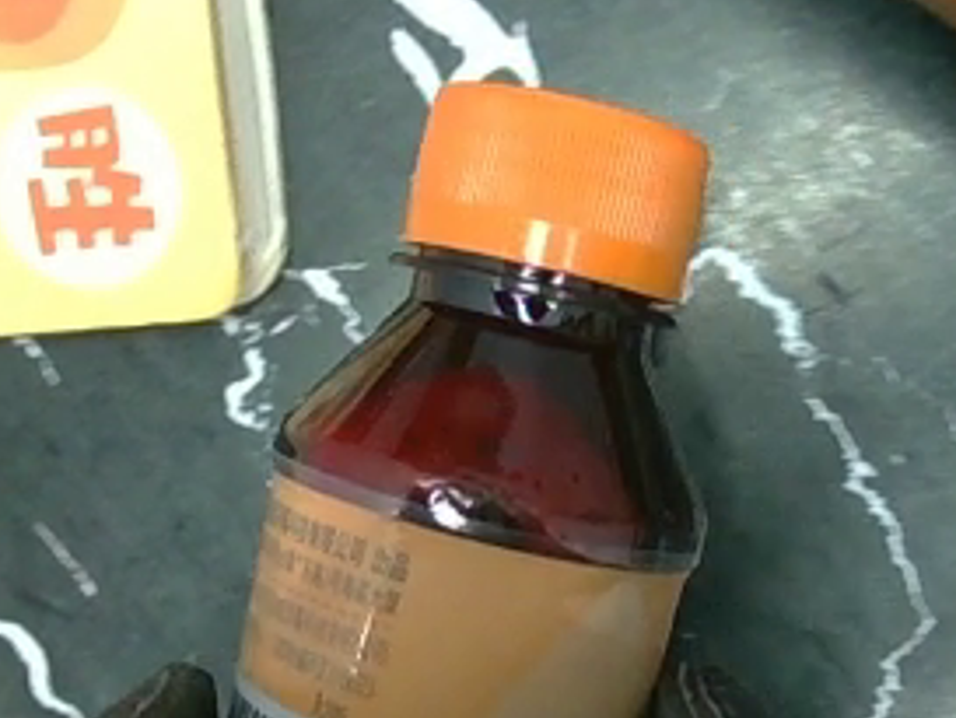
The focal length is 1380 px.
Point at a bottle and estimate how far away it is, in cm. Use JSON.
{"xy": [485, 530], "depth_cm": 12.2}
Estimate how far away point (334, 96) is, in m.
0.16
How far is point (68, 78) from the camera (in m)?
0.16
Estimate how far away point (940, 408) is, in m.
0.16
